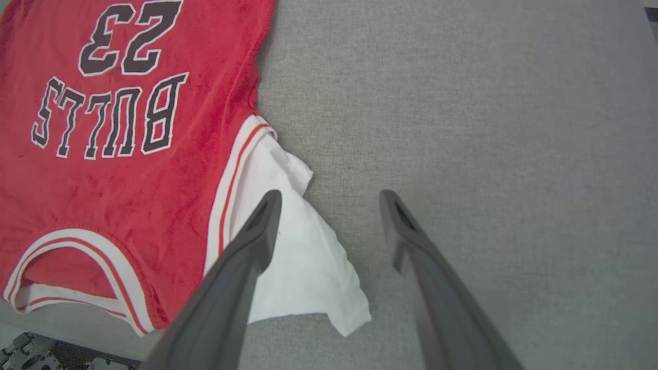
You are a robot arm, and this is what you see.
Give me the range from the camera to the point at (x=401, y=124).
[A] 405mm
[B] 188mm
[B] 188mm

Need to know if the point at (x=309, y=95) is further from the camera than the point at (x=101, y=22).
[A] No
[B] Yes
[A] No

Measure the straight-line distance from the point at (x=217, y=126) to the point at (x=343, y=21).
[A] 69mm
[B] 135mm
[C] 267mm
[B] 135mm

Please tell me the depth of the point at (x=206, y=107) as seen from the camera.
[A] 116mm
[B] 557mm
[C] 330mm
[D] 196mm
[D] 196mm

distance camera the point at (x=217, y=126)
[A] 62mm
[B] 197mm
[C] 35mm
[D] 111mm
[B] 197mm

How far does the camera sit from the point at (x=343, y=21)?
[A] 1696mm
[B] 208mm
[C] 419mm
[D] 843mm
[B] 208mm

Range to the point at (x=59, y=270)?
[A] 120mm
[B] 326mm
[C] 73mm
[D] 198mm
[D] 198mm

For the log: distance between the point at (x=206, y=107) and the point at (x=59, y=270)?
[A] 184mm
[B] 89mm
[A] 184mm

